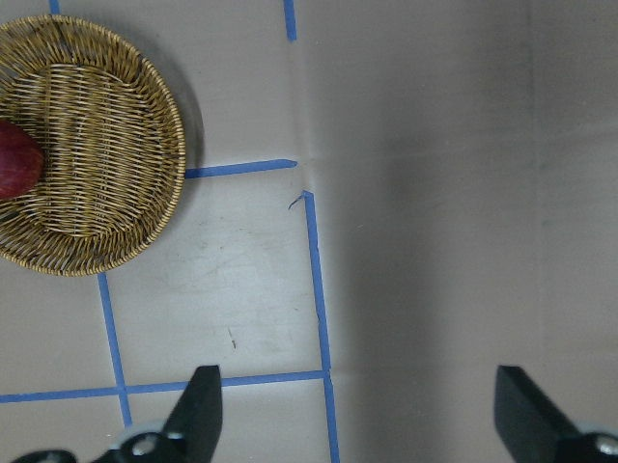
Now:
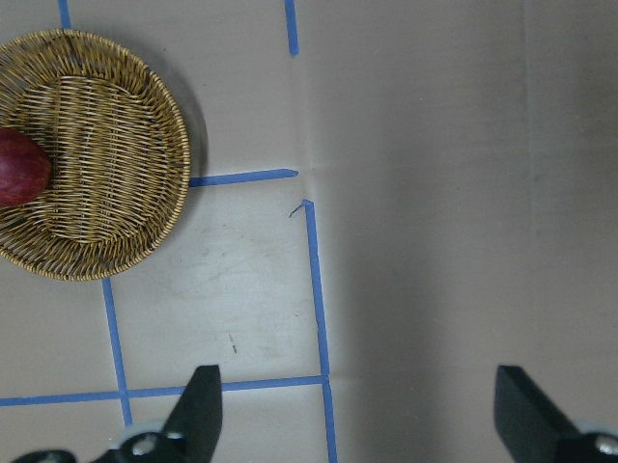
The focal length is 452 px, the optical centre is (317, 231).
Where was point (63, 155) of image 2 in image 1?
[55, 147]
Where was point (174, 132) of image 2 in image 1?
[168, 122]
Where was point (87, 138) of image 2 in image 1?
[79, 128]
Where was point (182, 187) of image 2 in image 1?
[177, 179]
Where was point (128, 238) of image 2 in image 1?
[124, 232]
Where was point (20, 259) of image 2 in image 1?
[13, 255]
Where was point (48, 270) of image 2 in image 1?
[42, 265]
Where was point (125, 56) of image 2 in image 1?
[116, 42]
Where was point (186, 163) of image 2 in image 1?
[182, 154]
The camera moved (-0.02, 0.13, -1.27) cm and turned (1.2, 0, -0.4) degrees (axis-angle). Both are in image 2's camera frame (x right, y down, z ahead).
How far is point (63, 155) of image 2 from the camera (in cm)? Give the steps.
Same point in image 1: (55, 147)
Lens distortion: small
With the camera's turn undone = (55, 147) rotated by (-1.2, 0, 0.4) degrees = (57, 155)
Shift in x = 57 - 63 = -6 px, too small to triangulate
Depth: about 47.3 cm
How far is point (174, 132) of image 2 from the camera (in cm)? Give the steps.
Same point in image 1: (168, 122)
Lens distortion: small
With the camera's turn undone = (168, 122) rotated by (-1.2, 0, 0.4) degrees = (169, 131)
Shift in x = 169 - 174 = -5 px, too small to triangulate
Depth: about 45.3 cm
